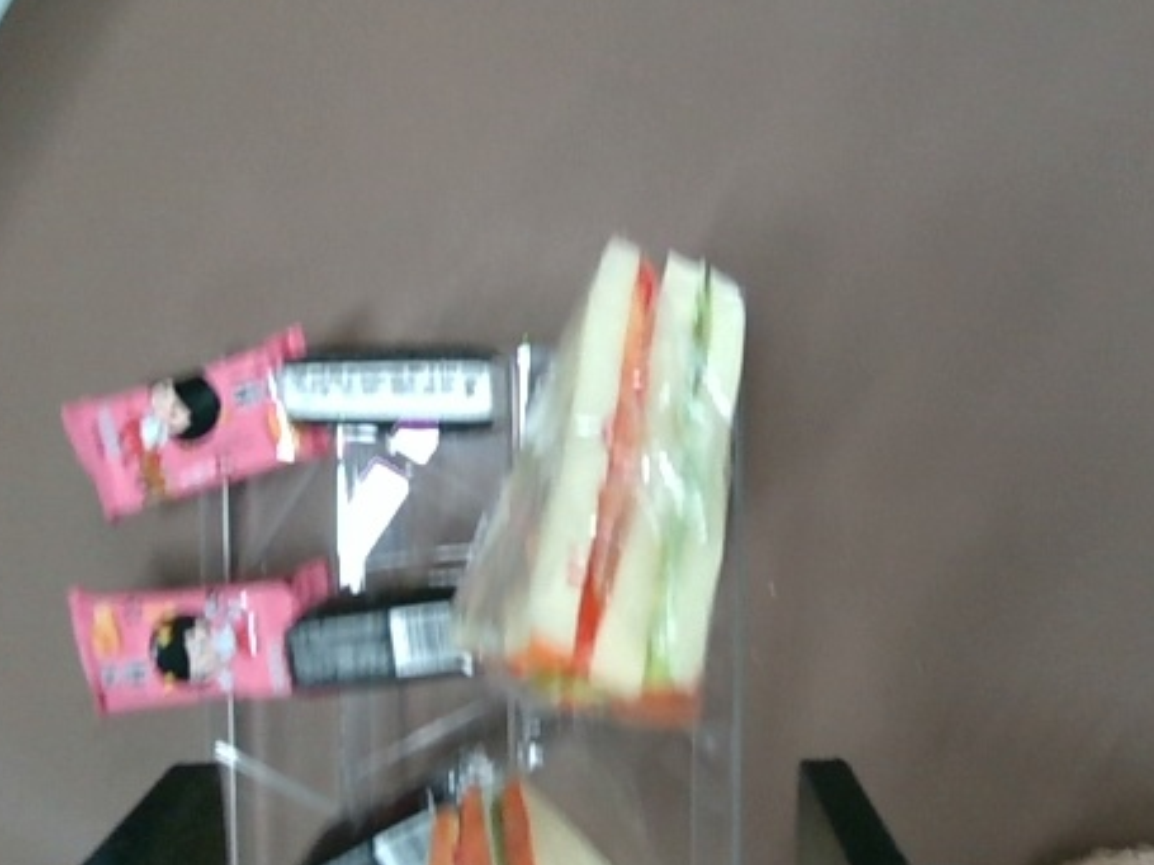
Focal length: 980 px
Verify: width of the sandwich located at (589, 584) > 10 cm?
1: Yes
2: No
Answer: 2: No
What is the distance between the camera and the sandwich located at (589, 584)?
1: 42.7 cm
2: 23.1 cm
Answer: 2: 23.1 cm
